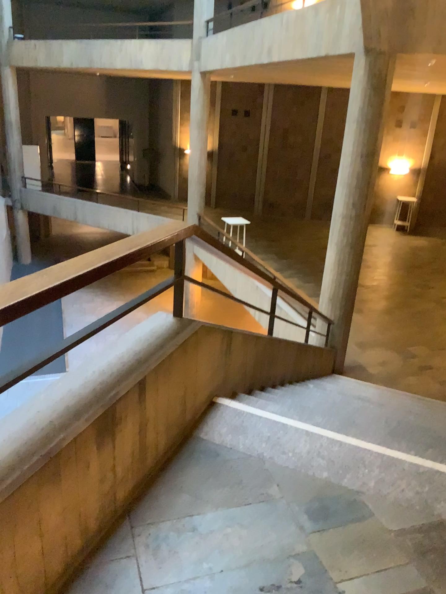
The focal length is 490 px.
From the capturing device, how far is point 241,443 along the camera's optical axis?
2.23 m

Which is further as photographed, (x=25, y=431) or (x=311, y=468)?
(x=311, y=468)

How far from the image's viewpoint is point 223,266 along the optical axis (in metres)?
2.89

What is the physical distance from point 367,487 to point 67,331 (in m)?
1.37

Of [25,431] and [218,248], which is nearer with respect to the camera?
[25,431]

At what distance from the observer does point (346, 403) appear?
332 centimetres

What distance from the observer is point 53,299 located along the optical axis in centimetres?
135

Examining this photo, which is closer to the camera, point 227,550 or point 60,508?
point 60,508

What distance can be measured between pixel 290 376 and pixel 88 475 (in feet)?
8.03

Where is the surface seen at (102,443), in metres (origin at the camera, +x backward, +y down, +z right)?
(-1.62, 0.50, -0.40)

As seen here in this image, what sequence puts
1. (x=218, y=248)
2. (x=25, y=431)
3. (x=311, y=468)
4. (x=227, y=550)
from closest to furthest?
1. (x=25, y=431)
2. (x=227, y=550)
3. (x=311, y=468)
4. (x=218, y=248)

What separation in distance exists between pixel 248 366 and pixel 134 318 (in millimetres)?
1127

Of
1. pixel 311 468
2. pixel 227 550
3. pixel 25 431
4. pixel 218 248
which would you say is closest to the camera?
pixel 25 431

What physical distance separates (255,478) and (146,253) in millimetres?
1030

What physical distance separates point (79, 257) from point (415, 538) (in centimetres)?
155

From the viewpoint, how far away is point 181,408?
220cm

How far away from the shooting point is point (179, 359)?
2.08m

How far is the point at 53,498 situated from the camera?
1421 mm

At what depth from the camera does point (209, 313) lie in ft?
8.72

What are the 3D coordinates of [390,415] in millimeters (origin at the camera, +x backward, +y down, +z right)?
(-3268, 830, 1116)

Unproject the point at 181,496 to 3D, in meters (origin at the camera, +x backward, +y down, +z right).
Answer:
(-1.91, 0.80, -0.16)

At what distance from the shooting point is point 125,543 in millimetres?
1687

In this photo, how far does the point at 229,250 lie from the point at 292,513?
4.37 ft
